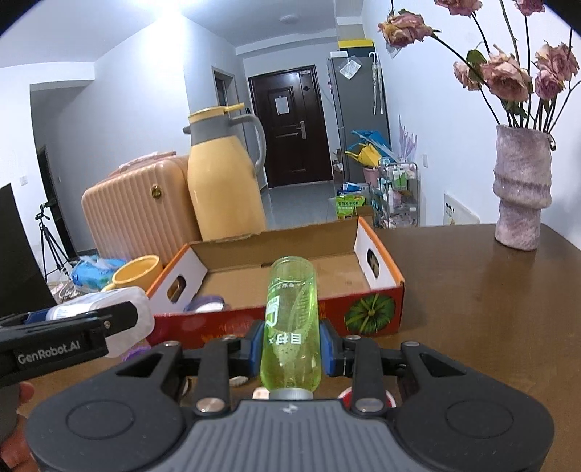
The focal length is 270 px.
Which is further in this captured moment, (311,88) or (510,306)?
(311,88)

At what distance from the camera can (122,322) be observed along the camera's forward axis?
14.7 centimetres

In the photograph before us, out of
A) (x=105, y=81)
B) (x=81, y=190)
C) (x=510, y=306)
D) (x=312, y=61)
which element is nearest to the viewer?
(x=510, y=306)

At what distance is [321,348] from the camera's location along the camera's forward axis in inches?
4.61

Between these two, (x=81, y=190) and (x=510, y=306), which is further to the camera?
(x=81, y=190)

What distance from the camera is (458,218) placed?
115.1cm

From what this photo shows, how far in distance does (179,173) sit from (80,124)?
145.18 inches

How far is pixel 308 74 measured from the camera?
12.152ft

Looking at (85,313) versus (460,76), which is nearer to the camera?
(85,313)

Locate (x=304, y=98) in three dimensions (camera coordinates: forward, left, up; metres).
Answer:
(3.923, -0.211, 2.731)

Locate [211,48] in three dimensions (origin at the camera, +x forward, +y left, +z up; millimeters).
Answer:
(2679, 1073, 2882)

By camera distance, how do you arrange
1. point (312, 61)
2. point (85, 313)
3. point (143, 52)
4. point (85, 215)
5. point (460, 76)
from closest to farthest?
1. point (85, 313)
2. point (460, 76)
3. point (85, 215)
4. point (143, 52)
5. point (312, 61)

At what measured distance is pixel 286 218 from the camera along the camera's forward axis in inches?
130.13

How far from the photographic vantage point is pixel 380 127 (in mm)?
2579

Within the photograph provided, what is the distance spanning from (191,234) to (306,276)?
44.4 centimetres

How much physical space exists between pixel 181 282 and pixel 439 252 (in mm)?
474

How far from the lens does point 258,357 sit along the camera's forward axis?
104 millimetres

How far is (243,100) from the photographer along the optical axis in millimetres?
3828

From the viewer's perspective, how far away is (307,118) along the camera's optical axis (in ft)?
13.345

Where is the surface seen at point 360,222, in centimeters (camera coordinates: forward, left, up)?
(46.0, -12.1, 6.9)

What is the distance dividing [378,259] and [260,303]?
189mm

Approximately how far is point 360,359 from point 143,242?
587 millimetres

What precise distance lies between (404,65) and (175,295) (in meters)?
2.129
